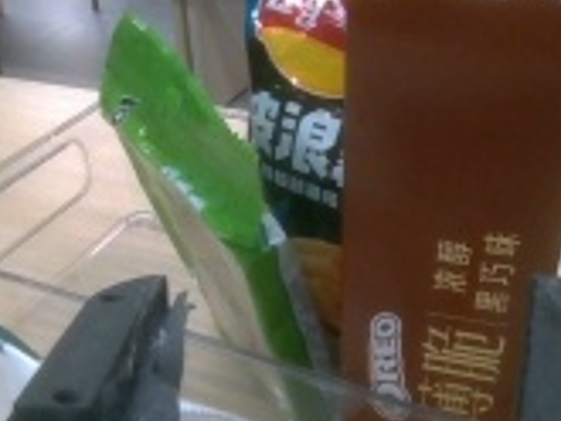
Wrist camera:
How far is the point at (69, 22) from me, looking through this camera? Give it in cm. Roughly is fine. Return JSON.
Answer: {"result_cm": 264}
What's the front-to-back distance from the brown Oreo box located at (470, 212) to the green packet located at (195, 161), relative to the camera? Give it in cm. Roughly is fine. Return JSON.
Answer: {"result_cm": 4}
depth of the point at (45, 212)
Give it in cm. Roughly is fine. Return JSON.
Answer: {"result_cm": 46}
